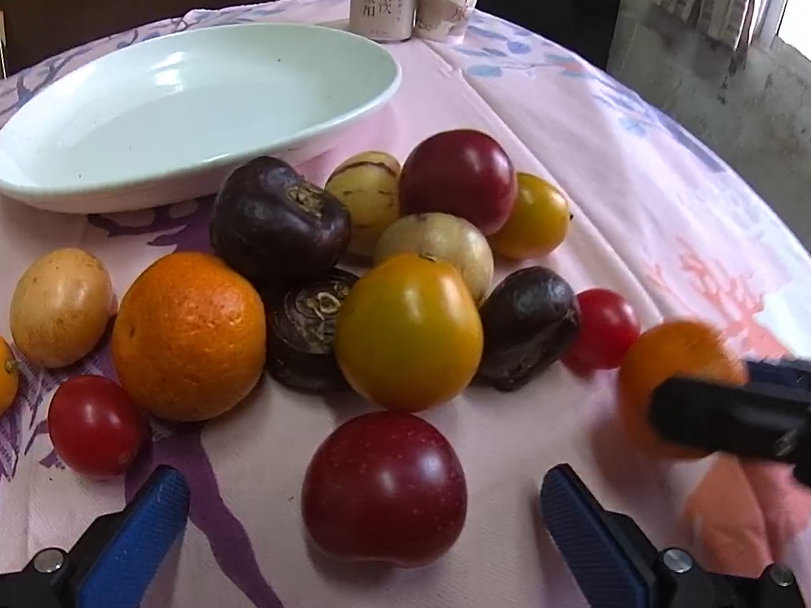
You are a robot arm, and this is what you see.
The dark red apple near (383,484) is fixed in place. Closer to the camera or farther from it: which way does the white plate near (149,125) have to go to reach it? closer
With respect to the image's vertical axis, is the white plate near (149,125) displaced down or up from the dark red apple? up
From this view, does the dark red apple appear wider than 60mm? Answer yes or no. no
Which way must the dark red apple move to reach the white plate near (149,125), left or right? left
